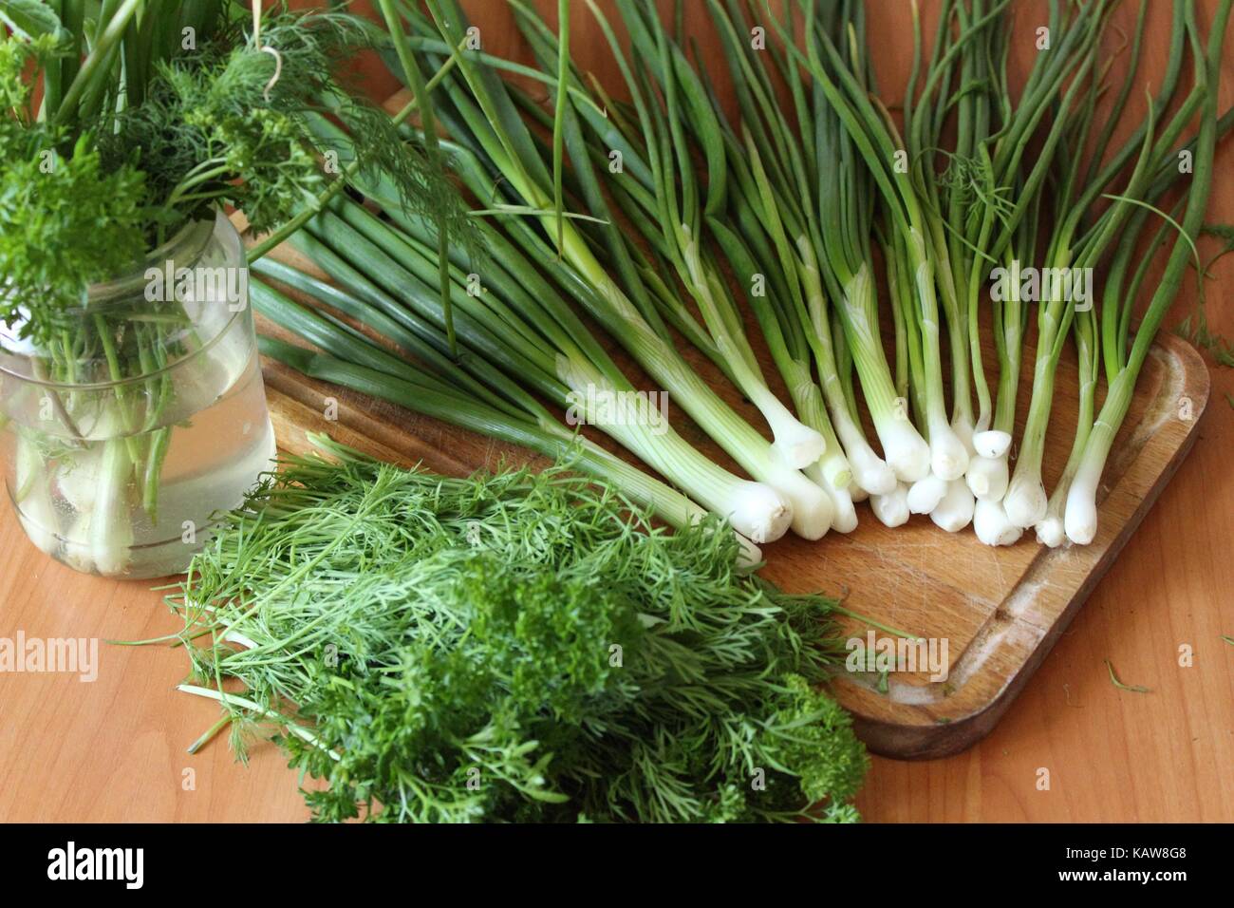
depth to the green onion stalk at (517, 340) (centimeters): 68.2
